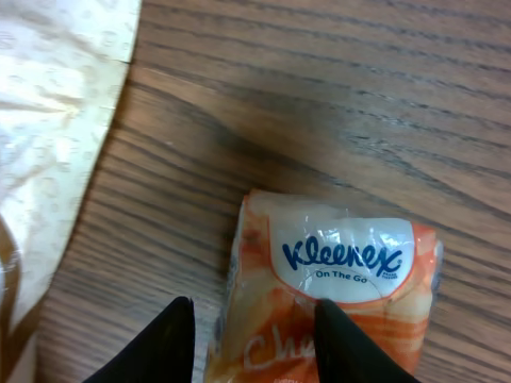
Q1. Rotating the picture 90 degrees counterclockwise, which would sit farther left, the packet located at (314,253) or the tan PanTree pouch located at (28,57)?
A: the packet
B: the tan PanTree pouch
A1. B

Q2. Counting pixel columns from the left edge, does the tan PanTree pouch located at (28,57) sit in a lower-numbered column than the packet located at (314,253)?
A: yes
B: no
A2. A

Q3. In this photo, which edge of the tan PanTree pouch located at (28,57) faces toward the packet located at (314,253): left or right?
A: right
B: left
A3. A

